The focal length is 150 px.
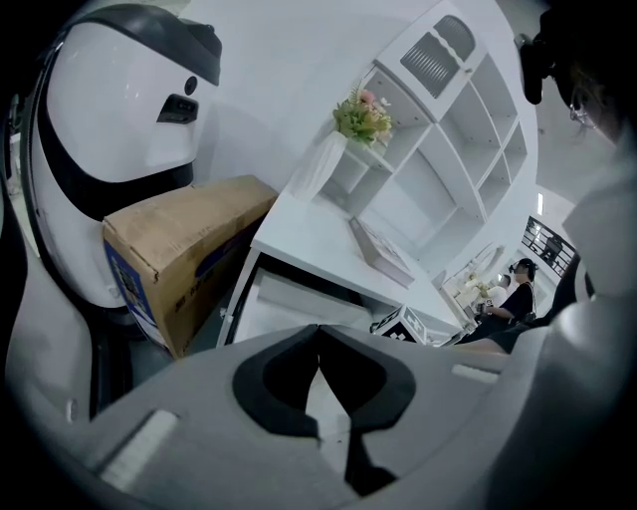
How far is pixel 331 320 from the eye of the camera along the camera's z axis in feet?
1.409

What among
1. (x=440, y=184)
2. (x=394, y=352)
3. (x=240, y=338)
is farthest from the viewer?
(x=440, y=184)

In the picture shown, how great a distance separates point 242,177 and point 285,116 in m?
0.354

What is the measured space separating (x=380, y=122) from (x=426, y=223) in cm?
85.4

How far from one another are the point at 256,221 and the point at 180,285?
34.3 cm

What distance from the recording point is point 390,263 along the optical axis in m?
0.353

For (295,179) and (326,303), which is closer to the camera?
(326,303)

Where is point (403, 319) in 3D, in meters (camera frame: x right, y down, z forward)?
(0.127, 0.099, 0.198)

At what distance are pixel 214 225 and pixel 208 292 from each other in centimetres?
26.8

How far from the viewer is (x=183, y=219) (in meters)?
0.227

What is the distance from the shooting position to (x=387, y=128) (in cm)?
33.4

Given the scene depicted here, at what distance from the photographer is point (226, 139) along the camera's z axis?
1.842ft

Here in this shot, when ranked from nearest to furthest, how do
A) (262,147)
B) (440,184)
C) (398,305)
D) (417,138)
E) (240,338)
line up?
1. (240,338)
2. (398,305)
3. (417,138)
4. (262,147)
5. (440,184)

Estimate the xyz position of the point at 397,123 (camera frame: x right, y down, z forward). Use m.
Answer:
(0.366, -0.608, 0.518)

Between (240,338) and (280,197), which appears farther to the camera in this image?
(280,197)

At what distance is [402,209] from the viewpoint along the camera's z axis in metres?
0.847

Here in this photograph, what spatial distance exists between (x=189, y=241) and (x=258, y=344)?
0.243m

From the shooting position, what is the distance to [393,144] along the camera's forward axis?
544mm

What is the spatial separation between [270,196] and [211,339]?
0.654 meters

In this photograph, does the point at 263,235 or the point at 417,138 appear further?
the point at 417,138

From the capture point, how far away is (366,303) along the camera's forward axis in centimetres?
47.5

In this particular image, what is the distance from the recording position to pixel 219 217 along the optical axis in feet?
0.979

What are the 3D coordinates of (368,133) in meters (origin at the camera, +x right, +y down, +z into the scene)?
(0.128, -0.309, 0.317)
